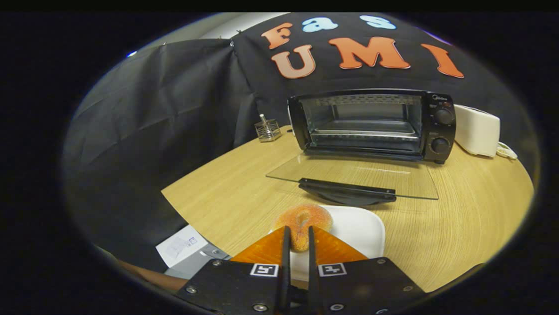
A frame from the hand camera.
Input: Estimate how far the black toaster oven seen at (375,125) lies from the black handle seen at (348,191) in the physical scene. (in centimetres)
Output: 25.8 cm
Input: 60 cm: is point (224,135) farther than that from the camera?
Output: Yes
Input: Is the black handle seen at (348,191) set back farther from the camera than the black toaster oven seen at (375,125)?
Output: No
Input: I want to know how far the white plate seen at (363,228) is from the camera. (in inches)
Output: 6.6 in
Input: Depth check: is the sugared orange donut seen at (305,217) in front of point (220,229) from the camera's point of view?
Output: Yes
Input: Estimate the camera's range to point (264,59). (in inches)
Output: 39.4 in
